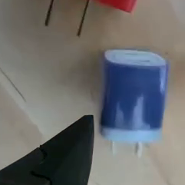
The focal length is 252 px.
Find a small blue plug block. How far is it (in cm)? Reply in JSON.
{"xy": [134, 94], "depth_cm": 10.0}
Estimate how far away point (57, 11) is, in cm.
11.2
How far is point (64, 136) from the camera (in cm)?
8.4
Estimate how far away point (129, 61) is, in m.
0.101
